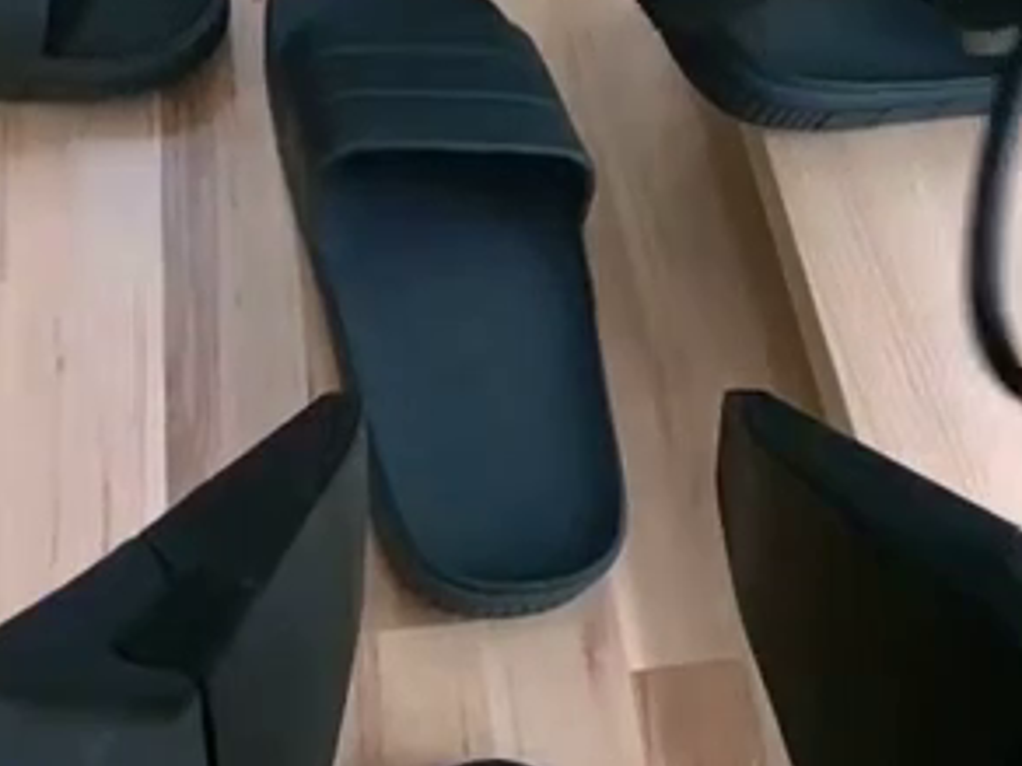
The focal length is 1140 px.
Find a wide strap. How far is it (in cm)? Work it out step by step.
Position in the image: (442, 96)
Edges: (285, 79), (569, 120)
Size in pixels = √((569 - 285)² + (120 - 79)²) = 287 px
True size ≈ 9.1 cm
Distance from the camera = focal length × true size / size in pixels = 1140 × 9.1 / 287 = 36.1 cm
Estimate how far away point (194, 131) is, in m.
0.395
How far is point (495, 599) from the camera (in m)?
0.313
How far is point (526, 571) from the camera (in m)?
0.316
